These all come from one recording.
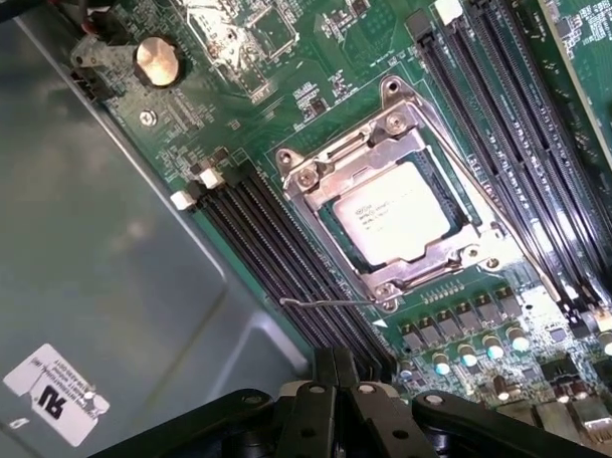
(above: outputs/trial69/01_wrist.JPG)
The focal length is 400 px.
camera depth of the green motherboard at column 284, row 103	17.6 centimeters.
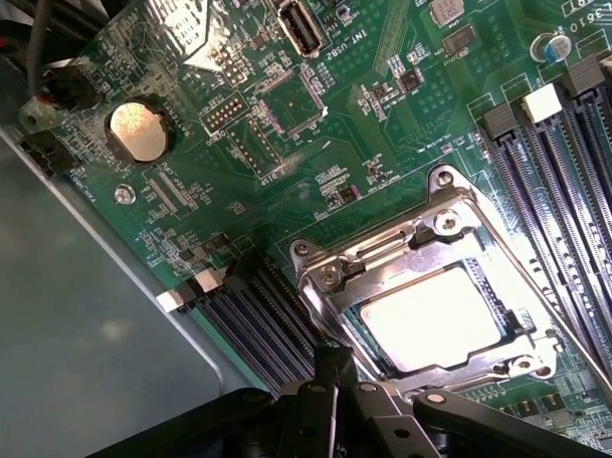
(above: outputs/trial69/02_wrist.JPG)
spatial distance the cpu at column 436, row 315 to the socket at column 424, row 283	1.5 centimeters.
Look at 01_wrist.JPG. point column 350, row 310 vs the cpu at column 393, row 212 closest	The cpu at column 393, row 212.
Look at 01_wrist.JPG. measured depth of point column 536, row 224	17.4 centimeters.
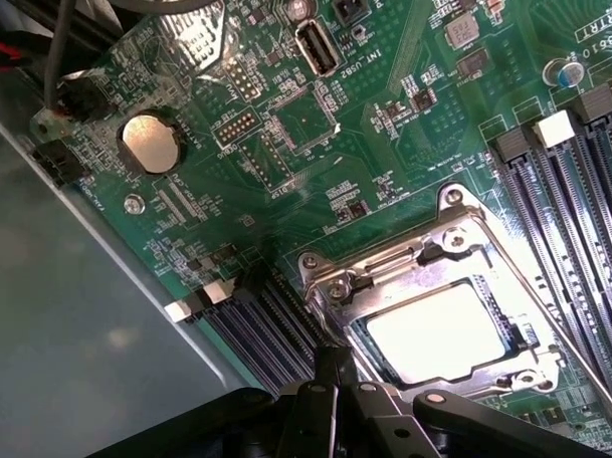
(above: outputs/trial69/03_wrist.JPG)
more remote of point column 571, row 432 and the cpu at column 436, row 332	Point column 571, row 432.
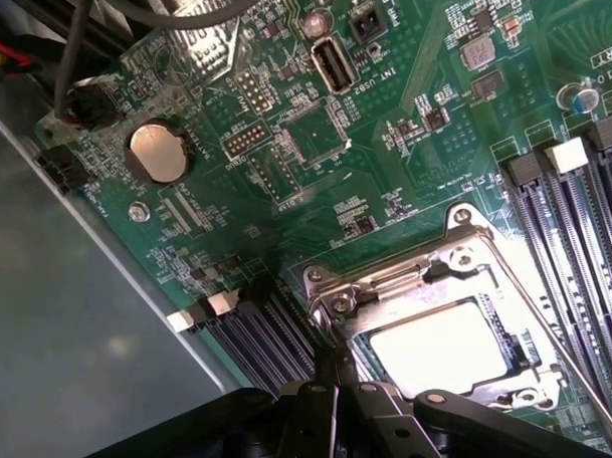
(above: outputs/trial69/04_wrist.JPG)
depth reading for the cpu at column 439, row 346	14.6 centimeters.
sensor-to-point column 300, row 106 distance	12.3 centimeters.
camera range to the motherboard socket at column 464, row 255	13.1 centimeters.
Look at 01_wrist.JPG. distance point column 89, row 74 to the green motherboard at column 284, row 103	9.4 centimeters.
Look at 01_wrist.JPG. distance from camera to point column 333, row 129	17.7 centimeters.
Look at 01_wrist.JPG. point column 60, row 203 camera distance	15.2 centimeters.
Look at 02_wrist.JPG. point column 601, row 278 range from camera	13.4 centimeters.
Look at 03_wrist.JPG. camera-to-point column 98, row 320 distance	15.0 centimeters.
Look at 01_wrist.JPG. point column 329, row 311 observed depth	21.3 centimeters.
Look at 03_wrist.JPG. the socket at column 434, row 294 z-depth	14.0 centimeters.
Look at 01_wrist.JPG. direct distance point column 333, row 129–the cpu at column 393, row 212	4.6 centimeters.
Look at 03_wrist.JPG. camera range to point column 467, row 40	10.9 centimeters.
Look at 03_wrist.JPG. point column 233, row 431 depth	8.9 centimeters.
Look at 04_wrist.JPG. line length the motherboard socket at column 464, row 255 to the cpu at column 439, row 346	3.8 centimeters.
